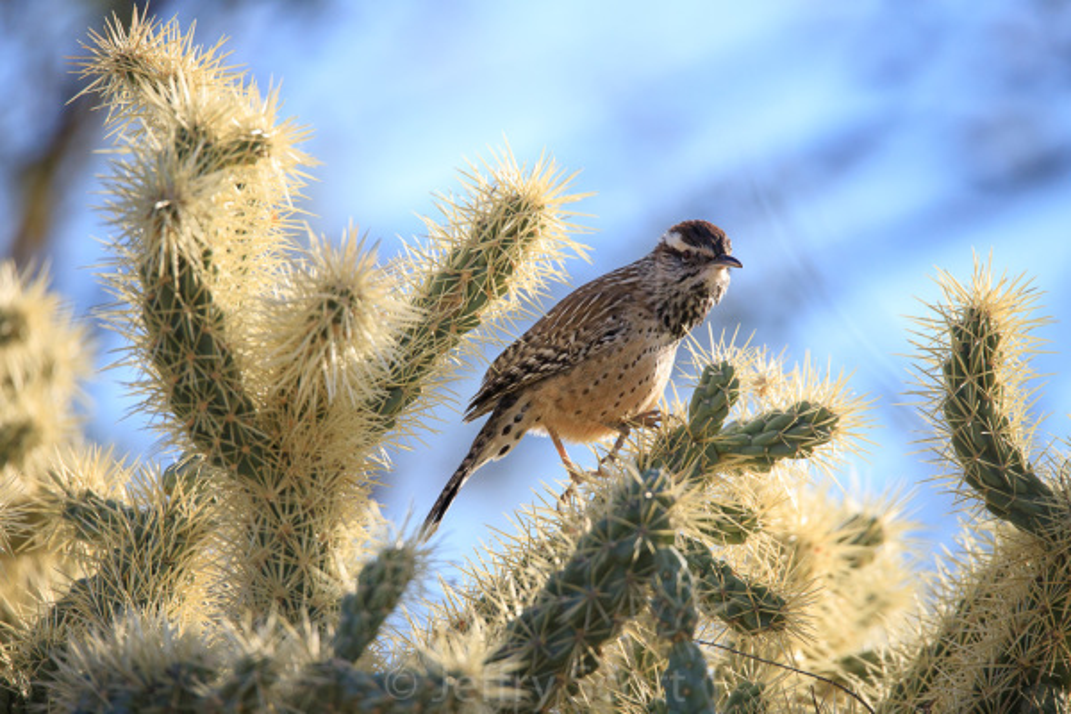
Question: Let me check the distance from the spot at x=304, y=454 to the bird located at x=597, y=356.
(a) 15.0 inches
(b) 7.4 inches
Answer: (b) 7.4 inches

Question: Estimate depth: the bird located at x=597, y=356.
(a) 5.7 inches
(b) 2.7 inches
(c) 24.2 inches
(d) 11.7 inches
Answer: (c) 24.2 inches

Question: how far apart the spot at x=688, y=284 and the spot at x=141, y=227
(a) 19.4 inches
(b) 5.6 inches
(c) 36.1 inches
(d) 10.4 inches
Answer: (d) 10.4 inches

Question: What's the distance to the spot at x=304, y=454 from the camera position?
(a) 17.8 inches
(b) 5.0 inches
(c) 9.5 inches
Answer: (a) 17.8 inches

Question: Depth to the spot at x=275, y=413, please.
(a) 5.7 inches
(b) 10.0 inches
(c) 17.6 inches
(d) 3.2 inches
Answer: (c) 17.6 inches

